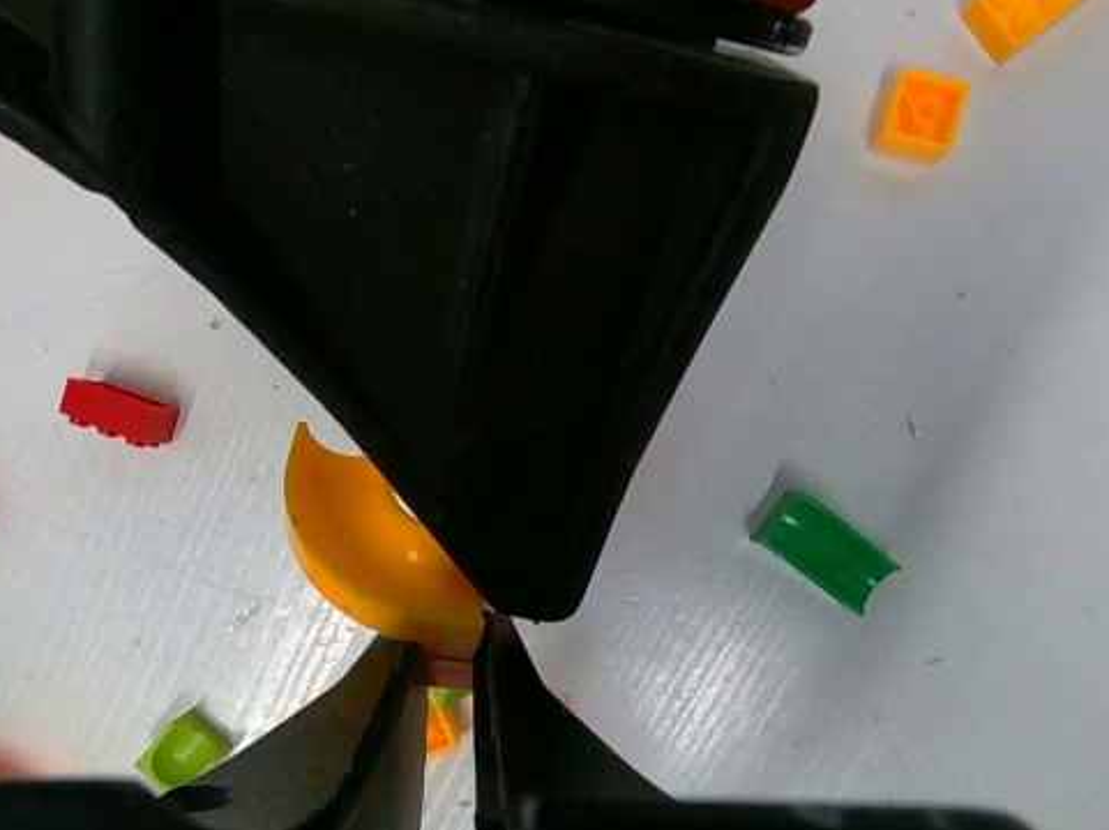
[request] I need the width of the small orange brick @ (918, 127). Use m. Number only.
[reply] 0.017
[request] Farther one, the small orange brick @ (918, 127) or the curved yellow lego @ (365, 554)?
[reply] small orange brick
[request] Not the pixel distance, the real one: how far is the small orange brick @ (918, 127) from the curved yellow lego @ (365, 554)? Use m. Number only.
[reply] 0.173
